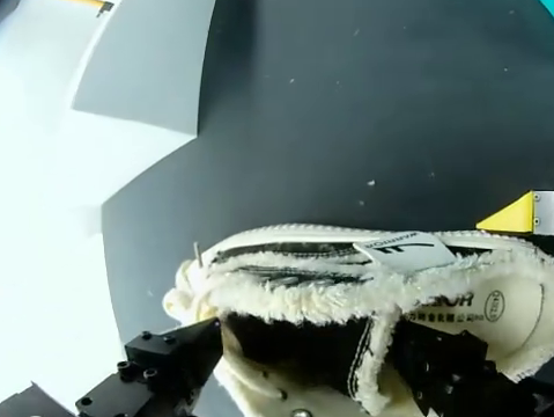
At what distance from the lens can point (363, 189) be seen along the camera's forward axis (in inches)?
5.87

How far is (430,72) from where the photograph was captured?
0.124 meters

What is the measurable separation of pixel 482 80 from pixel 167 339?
0.223 meters

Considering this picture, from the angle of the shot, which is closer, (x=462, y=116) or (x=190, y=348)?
(x=190, y=348)

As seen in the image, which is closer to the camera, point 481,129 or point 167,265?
point 481,129

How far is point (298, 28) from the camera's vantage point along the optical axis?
0.602ft

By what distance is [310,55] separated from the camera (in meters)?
0.175

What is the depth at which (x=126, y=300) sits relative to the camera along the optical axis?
366mm

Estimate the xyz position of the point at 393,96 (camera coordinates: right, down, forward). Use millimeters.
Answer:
(75, -78, 139)

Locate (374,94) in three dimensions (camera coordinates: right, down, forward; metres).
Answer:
(0.064, -0.081, 0.147)

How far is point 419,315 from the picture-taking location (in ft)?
0.342

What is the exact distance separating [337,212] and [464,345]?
115 millimetres

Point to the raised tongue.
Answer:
(309, 416)

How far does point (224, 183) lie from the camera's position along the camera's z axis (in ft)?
0.711

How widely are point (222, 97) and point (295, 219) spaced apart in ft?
0.489

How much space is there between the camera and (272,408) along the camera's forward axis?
81 millimetres

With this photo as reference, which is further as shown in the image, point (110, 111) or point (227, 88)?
point (227, 88)

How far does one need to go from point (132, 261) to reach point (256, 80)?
317 mm
